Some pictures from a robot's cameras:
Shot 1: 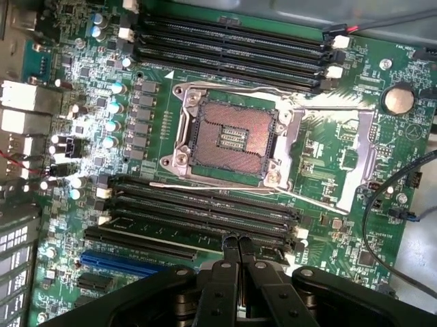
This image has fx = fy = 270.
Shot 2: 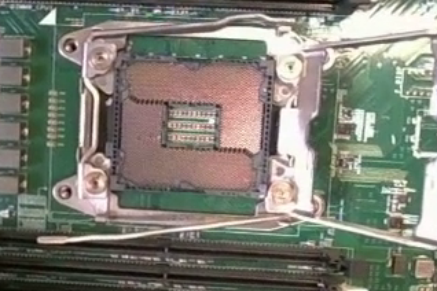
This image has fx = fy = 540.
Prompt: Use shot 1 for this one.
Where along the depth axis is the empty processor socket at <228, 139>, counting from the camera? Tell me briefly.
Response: I'd say 204 millimeters.

